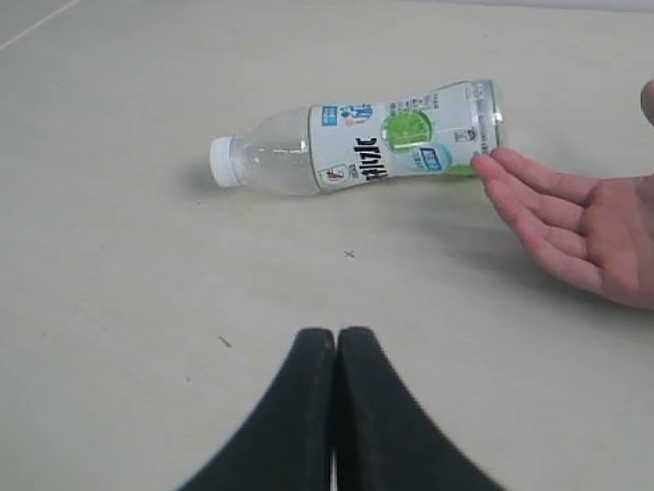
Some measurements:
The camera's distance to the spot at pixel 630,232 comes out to 14.0 inches.
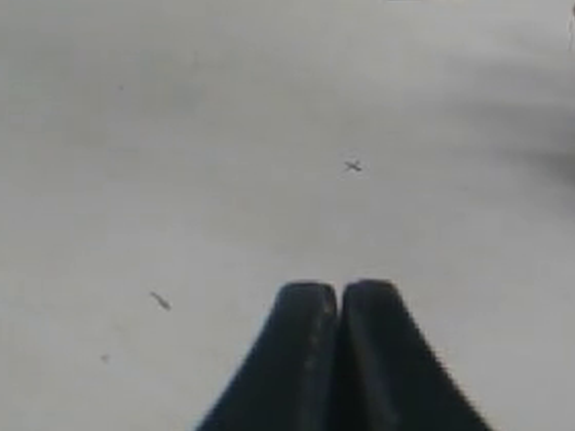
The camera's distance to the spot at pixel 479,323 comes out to 15.8 inches.
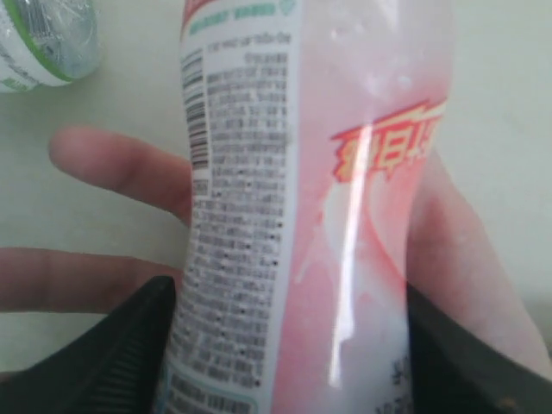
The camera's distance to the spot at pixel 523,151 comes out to 7.0 inches.
